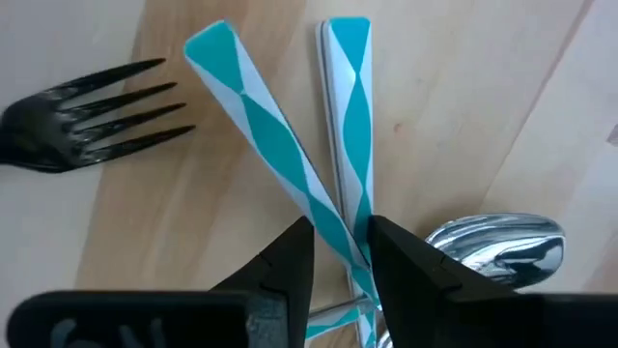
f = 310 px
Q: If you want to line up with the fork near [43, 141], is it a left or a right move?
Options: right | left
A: left
